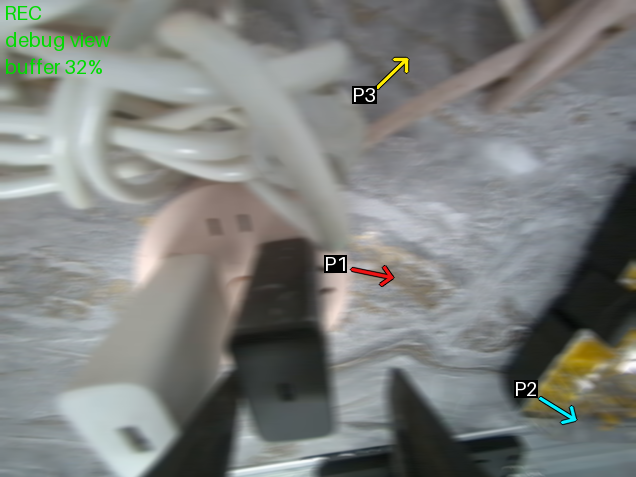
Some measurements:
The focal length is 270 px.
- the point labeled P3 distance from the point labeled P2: 9.6 inches.
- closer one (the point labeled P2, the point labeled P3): The point labeled P3.
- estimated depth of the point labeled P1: 6.6 inches.
